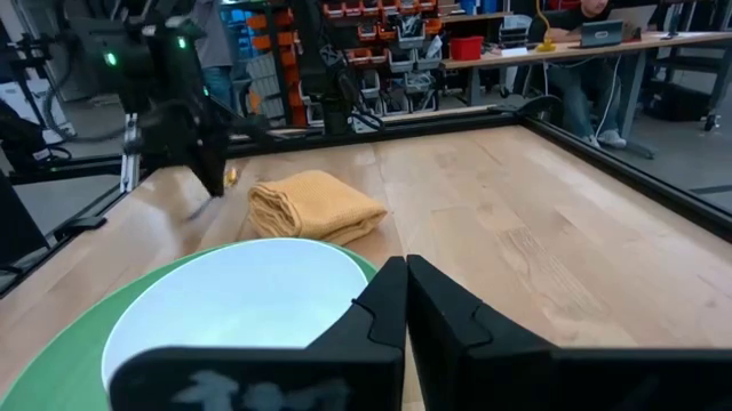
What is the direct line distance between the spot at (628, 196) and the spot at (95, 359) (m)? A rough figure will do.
0.55 metres.
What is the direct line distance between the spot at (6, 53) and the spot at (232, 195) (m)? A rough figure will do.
4.70 metres.
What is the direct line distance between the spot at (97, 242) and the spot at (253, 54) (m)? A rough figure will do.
2.47 metres.
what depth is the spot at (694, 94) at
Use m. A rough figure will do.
3.01 metres.
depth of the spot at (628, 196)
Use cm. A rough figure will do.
43 centimetres.
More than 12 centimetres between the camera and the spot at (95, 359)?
Yes.
